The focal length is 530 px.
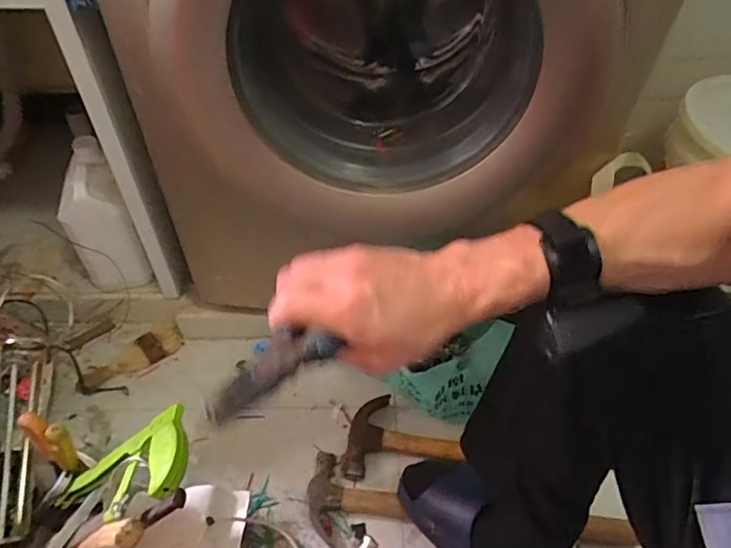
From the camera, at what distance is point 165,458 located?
0.515 meters

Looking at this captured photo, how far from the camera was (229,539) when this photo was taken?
2.305 feet

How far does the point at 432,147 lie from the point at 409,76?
14.48 inches

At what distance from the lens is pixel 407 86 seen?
40.94 inches

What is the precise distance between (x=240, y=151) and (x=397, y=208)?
0.703 feet

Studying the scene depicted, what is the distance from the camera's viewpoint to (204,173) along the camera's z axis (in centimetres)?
68.7

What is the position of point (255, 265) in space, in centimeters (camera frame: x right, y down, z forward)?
(-16.6, -1.2, 80.9)

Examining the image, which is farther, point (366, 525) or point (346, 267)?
point (366, 525)

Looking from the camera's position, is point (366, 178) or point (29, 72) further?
point (29, 72)

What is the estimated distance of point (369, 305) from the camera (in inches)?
13.79

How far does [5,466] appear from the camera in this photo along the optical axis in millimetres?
665

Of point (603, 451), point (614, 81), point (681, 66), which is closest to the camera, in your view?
point (603, 451)

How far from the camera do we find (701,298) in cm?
39.7

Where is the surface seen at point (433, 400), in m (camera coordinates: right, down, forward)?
(0.103, 0.192, 0.808)

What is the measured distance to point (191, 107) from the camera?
612 mm

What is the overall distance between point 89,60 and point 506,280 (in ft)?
1.800

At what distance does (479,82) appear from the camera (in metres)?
0.640

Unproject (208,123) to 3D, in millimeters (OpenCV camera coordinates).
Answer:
(-184, -176, 626)

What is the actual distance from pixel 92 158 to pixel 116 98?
23.1 centimetres

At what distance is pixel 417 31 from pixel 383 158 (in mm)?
380

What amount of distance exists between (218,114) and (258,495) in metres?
0.544

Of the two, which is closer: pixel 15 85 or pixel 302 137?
pixel 302 137

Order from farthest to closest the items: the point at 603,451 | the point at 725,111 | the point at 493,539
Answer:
1. the point at 725,111
2. the point at 493,539
3. the point at 603,451
